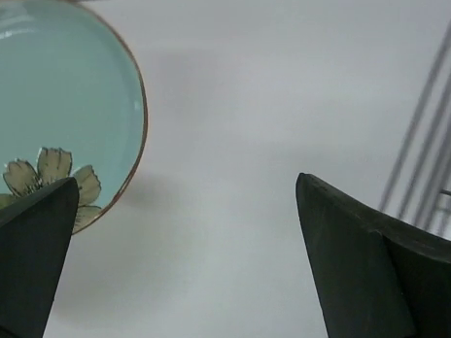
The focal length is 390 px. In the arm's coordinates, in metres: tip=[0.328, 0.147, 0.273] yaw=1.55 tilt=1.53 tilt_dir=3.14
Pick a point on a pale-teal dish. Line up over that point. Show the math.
Pale-teal dish: at (28, 75)
Going straight down, the gripper lands at: (315, 313)
Error right in the picture ≈ -0.142 m
Error up in the picture ≈ 0.135 m
Picture right, in the arm's axes = (cos(yaw), sin(yaw)) = (cos(1.55), sin(1.55)) = (0.021, 1.000)
Picture up, in the arm's axes = (-sin(yaw), cos(yaw)) = (-1.000, 0.021)
Move = error right × picture right + error up × picture up = -0.142 × (0.021, 1.000) + 0.135 × (-1.000, 0.021) = (-0.138, -0.139) m
Goal = tip + move = (0.328, 0.147) + (-0.138, -0.139) = (0.190, 0.008) m
Length of the move = √((-0.138)² + (-0.139)²) = 0.196 m
Lined up before the move (within 0.02 m)? 0.196 ≥ 0.02, so no
